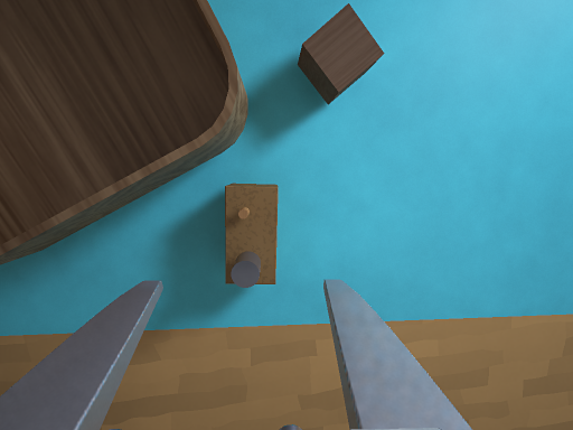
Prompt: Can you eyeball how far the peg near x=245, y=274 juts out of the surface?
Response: around 1.9 centimeters

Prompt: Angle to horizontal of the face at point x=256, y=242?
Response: around 0°

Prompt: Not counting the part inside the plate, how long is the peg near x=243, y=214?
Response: around 1.0 centimeters

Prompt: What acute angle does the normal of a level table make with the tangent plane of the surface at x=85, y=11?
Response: around 90°

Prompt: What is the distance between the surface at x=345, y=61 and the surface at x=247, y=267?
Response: around 13.0 centimeters

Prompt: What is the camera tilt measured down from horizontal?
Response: around 81°

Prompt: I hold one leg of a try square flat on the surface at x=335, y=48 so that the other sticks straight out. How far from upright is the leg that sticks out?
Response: around 0°

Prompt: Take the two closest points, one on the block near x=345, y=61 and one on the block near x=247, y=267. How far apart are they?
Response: around 6.5 centimeters

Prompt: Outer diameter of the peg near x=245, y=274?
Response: around 1.6 centimeters

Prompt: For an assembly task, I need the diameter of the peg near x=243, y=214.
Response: around 0.6 centimeters

